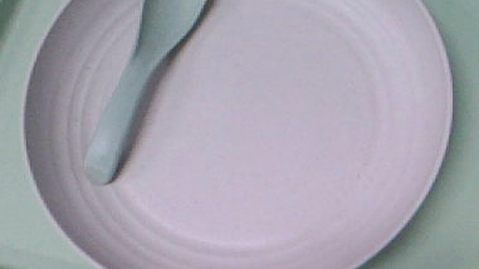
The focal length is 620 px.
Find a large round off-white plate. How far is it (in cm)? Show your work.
Position in the image: (291, 147)
Edge pixels: (25, 116), (450, 116)
Size in pixels = 450 - 25 = 425 px
Real size: about 22.3 cm
Depth = focal length * real size / size in pixels = 620 * 22.3 / 425 = 32.5 cm
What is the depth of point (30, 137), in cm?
32.7
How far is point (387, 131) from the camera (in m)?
0.344
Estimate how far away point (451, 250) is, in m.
0.324
